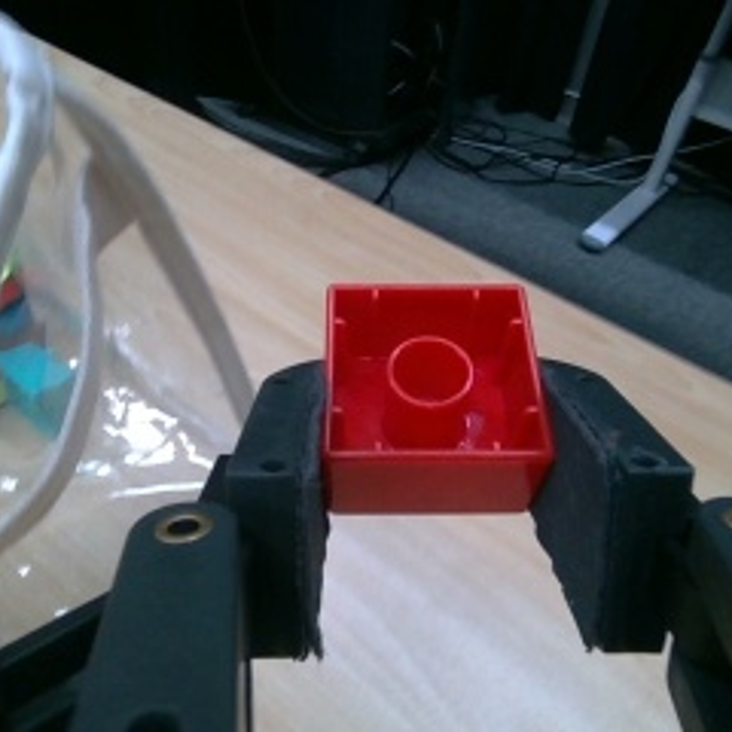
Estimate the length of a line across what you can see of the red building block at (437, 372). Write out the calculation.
Real size ≈ 3.4 cm
Opposite edges: (437, 288), (437, 510)
Size in pixels = 510 - 288 = 222 px
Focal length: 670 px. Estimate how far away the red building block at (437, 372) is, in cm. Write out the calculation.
Depth = focal length · real size / size in pixels = 670 · 3.4 / 222 = 10.3 cm
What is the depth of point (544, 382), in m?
0.093
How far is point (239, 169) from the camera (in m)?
0.496
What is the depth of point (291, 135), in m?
1.756
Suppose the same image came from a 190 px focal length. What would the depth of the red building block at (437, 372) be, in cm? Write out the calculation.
Depth = focal length · real size / size in pixels = 190 · 3.4 / 222 = 2.9 cm
